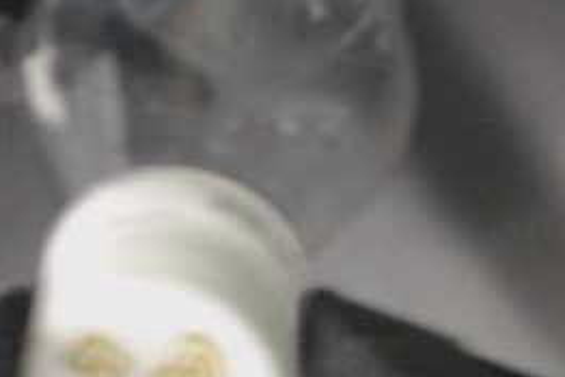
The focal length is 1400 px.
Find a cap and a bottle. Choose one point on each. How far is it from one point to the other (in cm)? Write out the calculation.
Cap: pixel (160, 352), depth ≈ 15.9 cm
Bottle: pixel (223, 93), depth ≈ 20.7 cm
Difference in the image plane ≈ 3.7 cm
Depth difference = 20.7 − 15.9 = 4.8 cm
Total distance = √(difference in the image plane² + depth difference²) = √(3.7² + 4.8²) = 6.1 cm
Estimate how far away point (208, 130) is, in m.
0.203
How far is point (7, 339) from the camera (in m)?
0.137
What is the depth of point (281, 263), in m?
0.169
